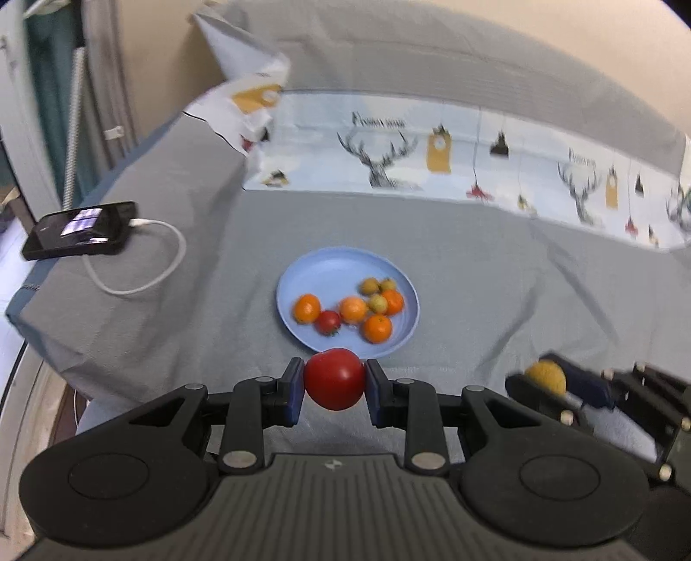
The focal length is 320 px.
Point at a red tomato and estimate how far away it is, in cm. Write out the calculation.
Position in the image: (334, 379)
Edge pixels: (334, 348), (334, 411)
Span in pixels = 411 − 348 = 63 px
Physical span ≈ 2.8 cm
Depth = focal length × physical span / span in pixels = 320 × 2.8 / 63 = 14.2 cm
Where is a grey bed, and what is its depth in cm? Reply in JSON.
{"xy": [496, 276], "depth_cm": 52.3}
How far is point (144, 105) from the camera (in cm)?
78.6
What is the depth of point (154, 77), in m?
0.72
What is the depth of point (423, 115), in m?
0.66
